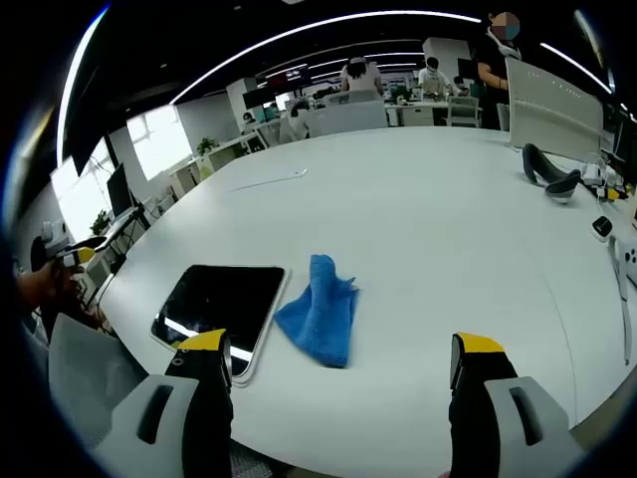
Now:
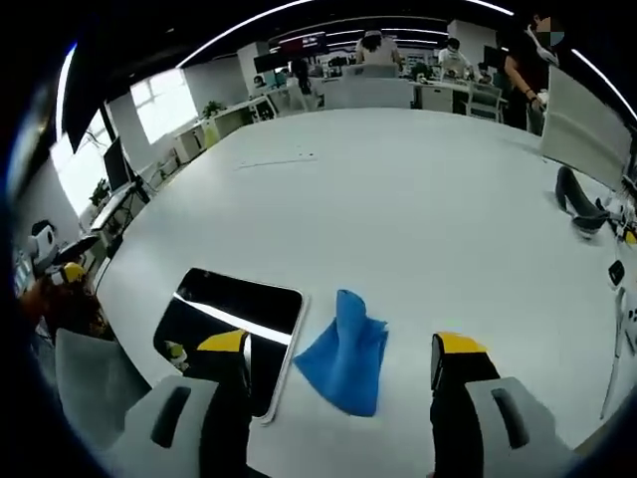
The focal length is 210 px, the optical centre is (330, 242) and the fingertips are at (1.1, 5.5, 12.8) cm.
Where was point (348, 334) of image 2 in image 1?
[319, 286]
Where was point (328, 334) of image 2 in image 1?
[304, 293]
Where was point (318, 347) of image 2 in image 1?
[295, 302]
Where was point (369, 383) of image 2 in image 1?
[340, 332]
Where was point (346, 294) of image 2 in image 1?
[318, 256]
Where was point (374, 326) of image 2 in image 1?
[343, 281]
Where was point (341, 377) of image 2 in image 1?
[314, 328]
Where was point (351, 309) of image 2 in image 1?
[321, 267]
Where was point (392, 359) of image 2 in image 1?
[364, 316]
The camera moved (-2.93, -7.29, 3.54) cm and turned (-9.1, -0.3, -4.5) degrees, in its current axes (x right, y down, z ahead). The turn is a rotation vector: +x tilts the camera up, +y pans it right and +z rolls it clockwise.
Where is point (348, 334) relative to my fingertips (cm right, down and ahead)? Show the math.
Match in image 1: (319, 286)
Lens distortion: too large to triangulate
Estimated depth ≈ 17.9 cm
Right of the camera ≈ 1.6 cm
Down from the camera ≈ 8.5 cm
From the fingertips = (right, down, depth) − fingertips = (1.6, 8.5, 17.9) − (1.1, 5.5, 12.8) = (0.5, 3.0, 5.1) cm
Between the fingers? no
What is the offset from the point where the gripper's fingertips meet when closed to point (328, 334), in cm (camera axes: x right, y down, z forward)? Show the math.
Match in image 1: (304, 293)
Lens distortion: small
Without the rotation = (304, 293) rotated by (9.1, 0.3, 4.5) degrees = (303, 257)
Shift in y = 257 − 334 = -77 px
Pixels from centre = 257 − 242 = 15 px
Depth = (focal length × move down − pixels from centre × move ahead) / shift = (210 × (-7.29) − 15 × 3.54) / (-77) = (-1530.9 − 53.1) / (-77) = -1584 / (-77) = 20.6 cm
Right of the camera ≈ -0.2 cm
Down from the camera ≈ 9.6 cm
From the fingertips = (right, down, depth) − fingertips = (-0.2, 9.6, 20.6) − (1.1, 5.5, 12.8) = (-1.3, 4.1, 7.8) cm
Between the fingers? no
